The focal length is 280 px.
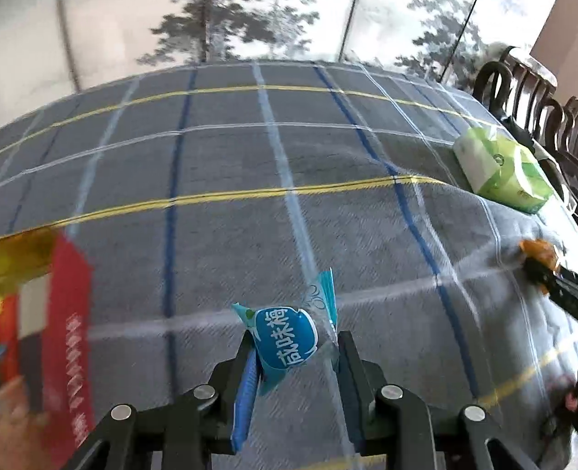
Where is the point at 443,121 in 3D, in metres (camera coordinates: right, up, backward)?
(0.258, 0.201, -0.403)

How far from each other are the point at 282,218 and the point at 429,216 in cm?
14.3

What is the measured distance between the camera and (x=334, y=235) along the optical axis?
0.747ft

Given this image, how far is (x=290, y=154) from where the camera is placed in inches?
11.06

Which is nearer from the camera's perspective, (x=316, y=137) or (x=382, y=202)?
(x=382, y=202)

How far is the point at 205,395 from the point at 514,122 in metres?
1.345

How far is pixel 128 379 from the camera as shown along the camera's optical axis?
0.472 feet

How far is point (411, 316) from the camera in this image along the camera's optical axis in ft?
0.629

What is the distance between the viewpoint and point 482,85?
99.1 cm

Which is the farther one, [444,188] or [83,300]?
[444,188]

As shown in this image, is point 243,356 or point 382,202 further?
point 382,202

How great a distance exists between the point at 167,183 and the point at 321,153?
0.156m

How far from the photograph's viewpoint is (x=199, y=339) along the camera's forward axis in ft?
0.548

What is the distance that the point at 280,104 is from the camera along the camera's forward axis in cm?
34.6

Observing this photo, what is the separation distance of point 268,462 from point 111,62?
1.093m

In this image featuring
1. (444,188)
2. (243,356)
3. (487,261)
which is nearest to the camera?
(243,356)

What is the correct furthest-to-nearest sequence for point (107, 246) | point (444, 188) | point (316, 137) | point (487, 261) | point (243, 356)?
1. point (316, 137)
2. point (444, 188)
3. point (487, 261)
4. point (107, 246)
5. point (243, 356)

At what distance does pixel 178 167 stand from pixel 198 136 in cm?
5.2

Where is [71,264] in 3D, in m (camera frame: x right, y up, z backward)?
(-0.153, -0.015, -0.154)

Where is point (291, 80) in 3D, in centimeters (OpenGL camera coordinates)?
(0.3, 24.4, -39.9)

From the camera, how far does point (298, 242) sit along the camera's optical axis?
22.0 cm

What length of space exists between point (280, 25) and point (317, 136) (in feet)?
2.471

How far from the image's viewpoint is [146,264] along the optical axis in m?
0.194
